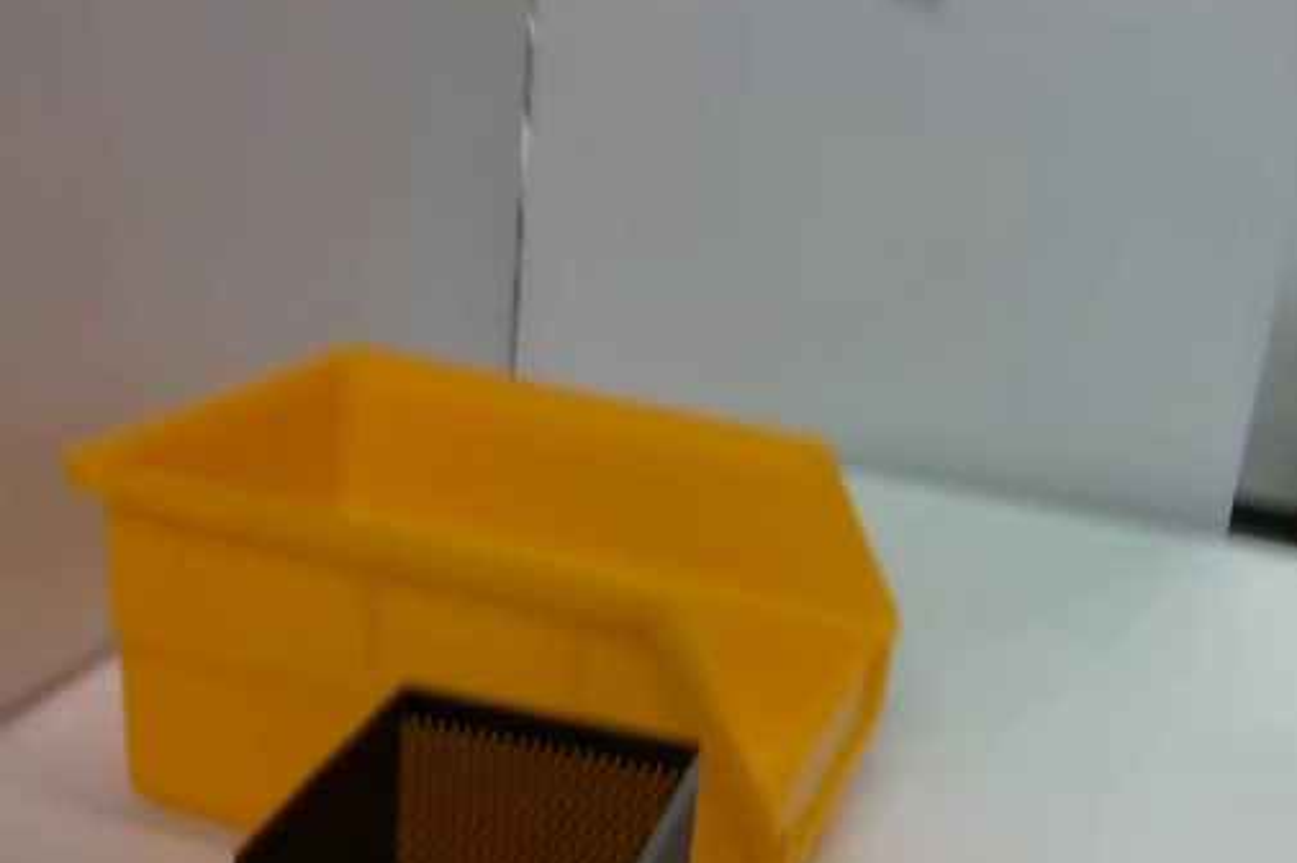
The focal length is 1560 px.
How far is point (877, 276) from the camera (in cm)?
82.2
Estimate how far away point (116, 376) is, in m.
0.56
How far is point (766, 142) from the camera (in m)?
0.81
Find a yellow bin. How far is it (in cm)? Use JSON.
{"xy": [491, 576], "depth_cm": 40.9}
